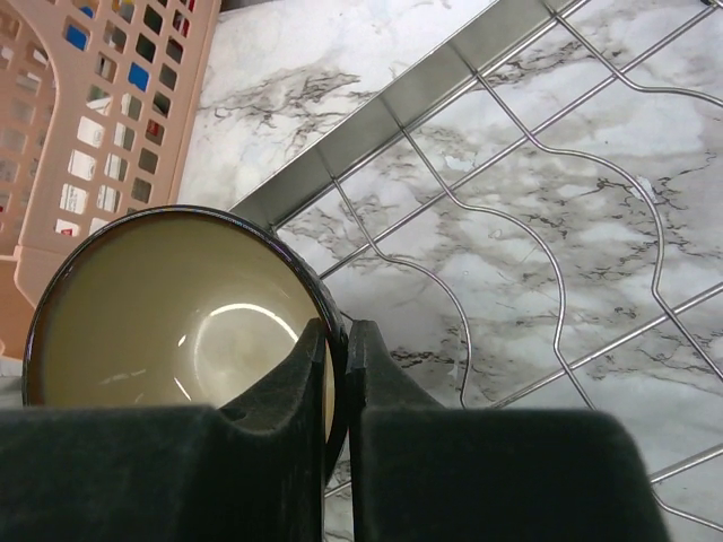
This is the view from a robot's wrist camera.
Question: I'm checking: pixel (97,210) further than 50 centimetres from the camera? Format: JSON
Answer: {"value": false}

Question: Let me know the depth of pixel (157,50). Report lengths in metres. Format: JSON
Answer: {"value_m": 0.293}

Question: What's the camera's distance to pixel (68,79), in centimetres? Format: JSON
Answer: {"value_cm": 24.3}

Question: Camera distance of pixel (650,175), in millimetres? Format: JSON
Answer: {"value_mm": 197}

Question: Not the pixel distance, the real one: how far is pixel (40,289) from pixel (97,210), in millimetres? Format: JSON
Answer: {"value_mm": 57}

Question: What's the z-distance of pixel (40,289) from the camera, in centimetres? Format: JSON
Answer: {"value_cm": 23.4}

